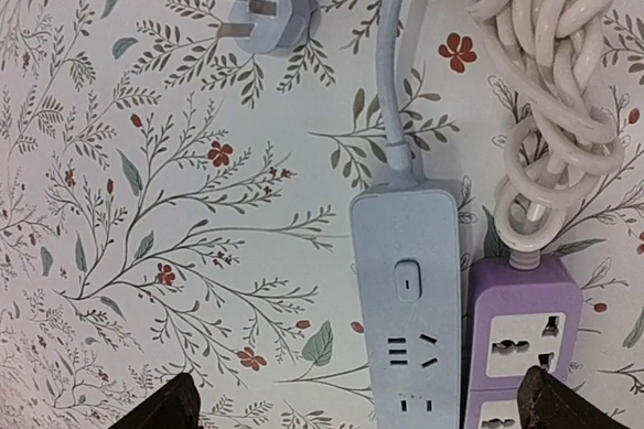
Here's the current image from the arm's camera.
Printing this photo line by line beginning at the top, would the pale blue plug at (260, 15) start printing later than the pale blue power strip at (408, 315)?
no
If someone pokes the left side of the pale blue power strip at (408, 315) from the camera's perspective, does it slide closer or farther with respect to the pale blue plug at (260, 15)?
farther
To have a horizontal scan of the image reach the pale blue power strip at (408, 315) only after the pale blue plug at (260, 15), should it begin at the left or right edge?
left
